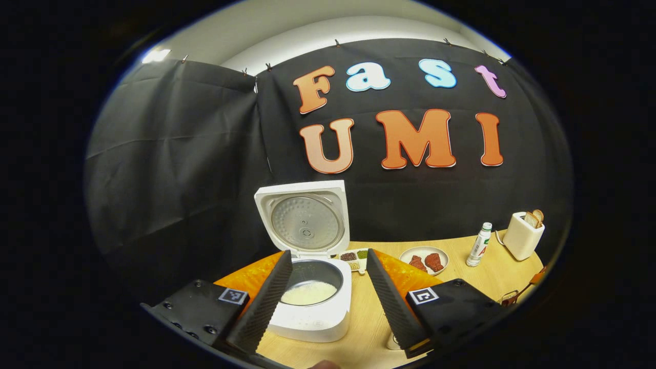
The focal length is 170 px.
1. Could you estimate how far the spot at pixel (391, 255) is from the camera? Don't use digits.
sixty centimetres
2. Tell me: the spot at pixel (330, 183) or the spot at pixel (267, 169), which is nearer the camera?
the spot at pixel (330, 183)
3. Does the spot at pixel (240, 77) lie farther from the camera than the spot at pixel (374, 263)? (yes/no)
yes
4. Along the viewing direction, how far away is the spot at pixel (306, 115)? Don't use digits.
eighty-seven centimetres
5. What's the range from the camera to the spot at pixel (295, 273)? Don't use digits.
forty-three centimetres
